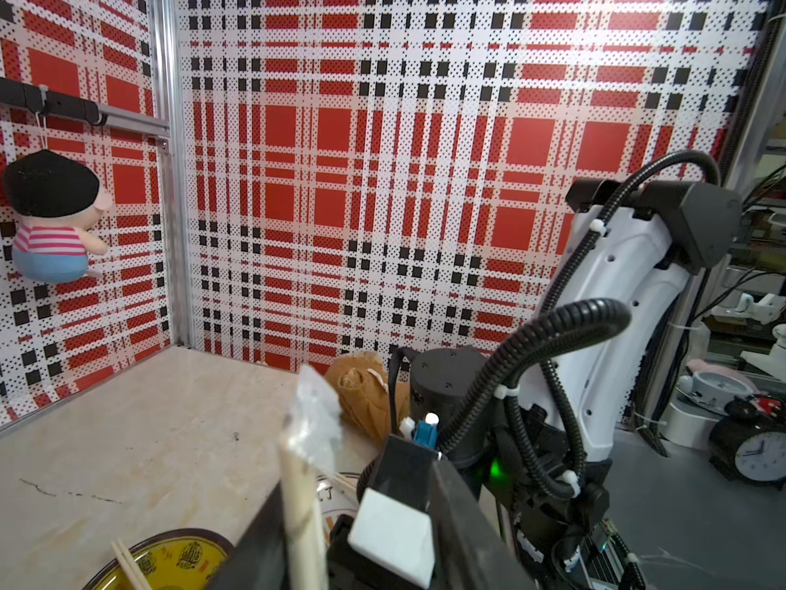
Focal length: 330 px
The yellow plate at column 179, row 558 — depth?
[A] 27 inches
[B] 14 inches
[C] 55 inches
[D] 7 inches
B
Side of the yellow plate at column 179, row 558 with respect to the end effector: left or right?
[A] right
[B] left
B
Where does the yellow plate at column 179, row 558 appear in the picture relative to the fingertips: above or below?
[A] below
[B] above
A
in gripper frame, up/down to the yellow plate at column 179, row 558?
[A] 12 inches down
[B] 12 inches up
A
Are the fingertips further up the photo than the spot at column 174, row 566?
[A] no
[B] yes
B
